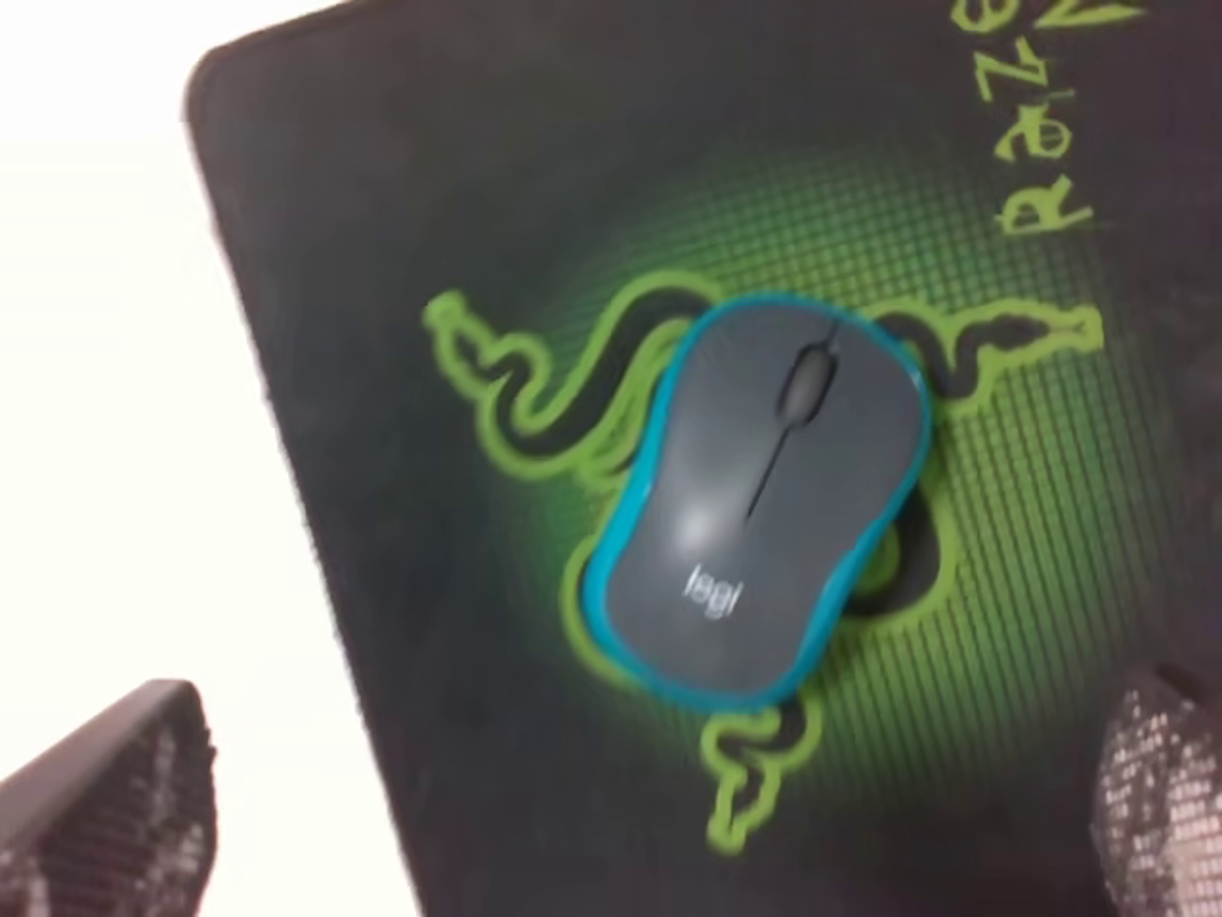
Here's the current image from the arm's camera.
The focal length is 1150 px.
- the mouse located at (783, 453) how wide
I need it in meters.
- 0.055 m.
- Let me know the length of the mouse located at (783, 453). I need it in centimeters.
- 9.1 cm.
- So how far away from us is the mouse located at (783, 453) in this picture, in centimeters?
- 23.6 cm.
